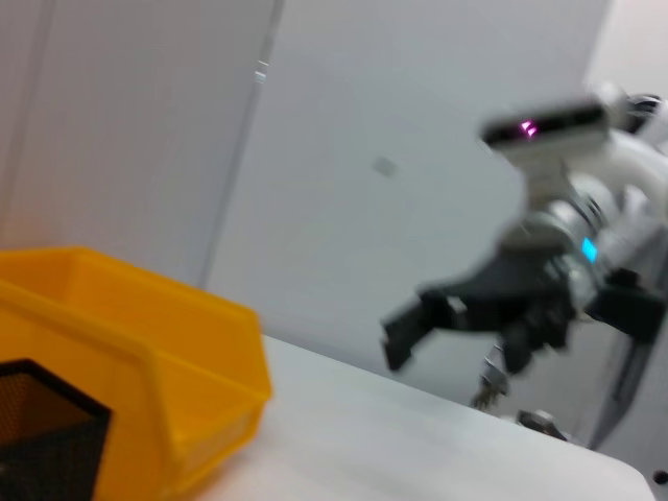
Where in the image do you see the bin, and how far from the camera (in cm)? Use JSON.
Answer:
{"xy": [137, 355], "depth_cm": 39.2}

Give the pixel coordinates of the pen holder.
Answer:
[41,428]

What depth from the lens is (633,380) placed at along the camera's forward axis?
2102 millimetres

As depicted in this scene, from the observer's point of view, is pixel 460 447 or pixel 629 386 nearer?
pixel 460 447

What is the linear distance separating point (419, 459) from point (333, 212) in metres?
0.355

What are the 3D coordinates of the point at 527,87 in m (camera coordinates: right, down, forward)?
(0.248, -0.206, 0.792)

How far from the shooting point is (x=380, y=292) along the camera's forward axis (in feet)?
2.787

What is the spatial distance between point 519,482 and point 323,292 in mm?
351

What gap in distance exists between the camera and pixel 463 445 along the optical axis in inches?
26.69

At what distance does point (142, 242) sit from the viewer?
0.703 metres

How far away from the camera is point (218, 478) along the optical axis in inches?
19.16

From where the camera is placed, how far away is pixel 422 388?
33.63 inches

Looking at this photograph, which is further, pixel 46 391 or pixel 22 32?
pixel 22 32

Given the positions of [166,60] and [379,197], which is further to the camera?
[379,197]

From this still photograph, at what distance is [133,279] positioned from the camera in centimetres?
54.3

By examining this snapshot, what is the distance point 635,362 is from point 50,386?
211.7cm

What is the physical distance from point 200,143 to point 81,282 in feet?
0.857

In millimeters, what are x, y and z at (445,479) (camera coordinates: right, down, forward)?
(108, 207, 586)

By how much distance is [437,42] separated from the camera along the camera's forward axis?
31.67 inches
